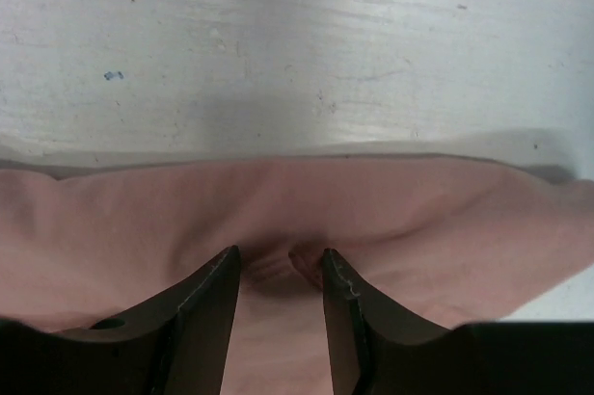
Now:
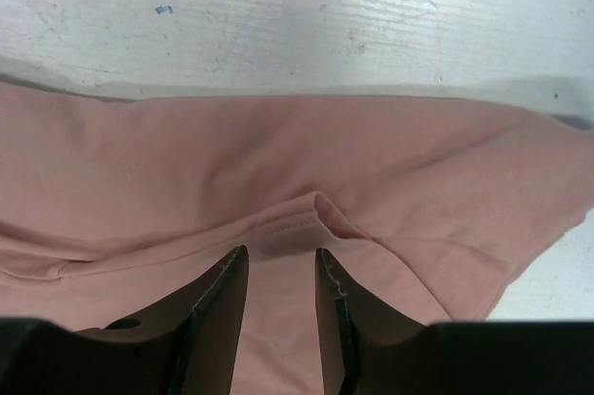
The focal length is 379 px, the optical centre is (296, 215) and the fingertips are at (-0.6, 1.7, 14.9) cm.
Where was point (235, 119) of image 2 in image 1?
[202, 186]
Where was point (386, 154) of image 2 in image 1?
[367, 217]
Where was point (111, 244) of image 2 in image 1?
[70, 316]
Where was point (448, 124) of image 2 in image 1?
[430, 181]
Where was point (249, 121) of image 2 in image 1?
[217, 188]
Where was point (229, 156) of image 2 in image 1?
[195, 229]
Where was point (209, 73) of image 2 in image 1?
[169, 139]
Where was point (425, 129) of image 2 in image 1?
[406, 187]
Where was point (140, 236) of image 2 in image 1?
[102, 311]
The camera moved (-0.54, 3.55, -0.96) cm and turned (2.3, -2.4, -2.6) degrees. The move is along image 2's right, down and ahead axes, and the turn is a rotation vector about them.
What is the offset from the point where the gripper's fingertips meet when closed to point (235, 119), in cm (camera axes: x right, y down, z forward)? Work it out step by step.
Match in image 1: (202, 186)
Lens distortion: small
Corrected for the turn = (202, 186) rotated by (-2.3, 2.4, 2.6) degrees = (220, 198)
Shift in y = 198 - 119 = 79 px
Pixels from centre = 198 - 215 = -17 px
Depth = (focal length * move down - pixels from centre * move ahead) / shift = (379 * 3.55 - (-17) * (-0.96)) / 79 = (1345.45 - 16.32) / 79 = 1329.13 / 79 = 16.8 cm
Right of the camera = (x - centre x) * depth / focal length = (235 - 296) * 16.8 / 379 = -2.7 cm
Down from the camera = (y - centre y) * depth / focal length = (119 - 215) * 16.8 / 379 = -4.3 cm
From the fingertips = (right, down, depth) - fingertips = (-2.7, -4.3, 16.8) - (-0.6, 1.7, 14.9) = (-2.1, -6.0, 1.9) cm
Would closing now pinch that exact spot? no
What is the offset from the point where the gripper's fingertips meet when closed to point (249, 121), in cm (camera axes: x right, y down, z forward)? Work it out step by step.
Match in image 1: (217, 188)
Lens distortion: small
Corrected for the turn = (217, 188) rotated by (-2.3, 2.4, 2.6) degrees = (235, 200)
Shift in y = 200 - 121 = 79 px
Pixels from centre = 200 - 215 = -15 px
Depth = (focal length * move down - pixels from centre * move ahead) / shift = (379 * 3.55 - (-15) * (-0.96)) / 79 = (1345.45 - 14.4) / 79 = 1331.05 / 79 = 16.8 cm
Right of the camera = (x - centre x) * depth / focal length = (249 - 296) * 16.8 / 379 = -2.1 cm
Down from the camera = (y - centre y) * depth / focal length = (121 - 215) * 16.8 / 379 = -4.2 cm
From the fingertips = (right, down, depth) - fingertips = (-2.1, -4.2, 16.8) - (-0.6, 1.7, 14.9) = (-1.5, -5.9, 1.9) cm
Would closing now pinch that exact spot? no
